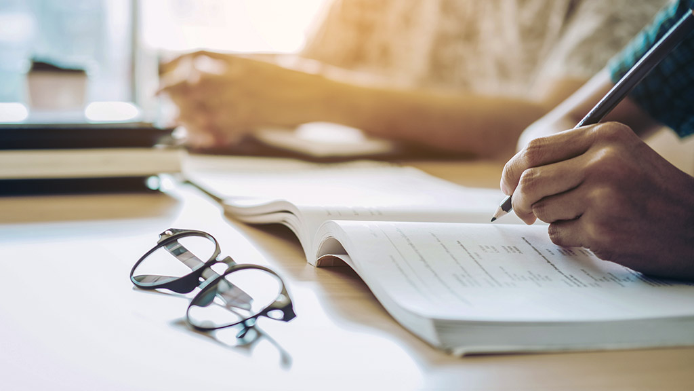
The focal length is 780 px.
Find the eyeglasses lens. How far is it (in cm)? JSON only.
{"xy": [225, 301], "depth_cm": 46.3}
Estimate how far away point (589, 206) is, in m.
0.507
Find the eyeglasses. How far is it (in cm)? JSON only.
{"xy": [215, 288], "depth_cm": 46.0}
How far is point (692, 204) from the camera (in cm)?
51.2
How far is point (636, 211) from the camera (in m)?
0.502
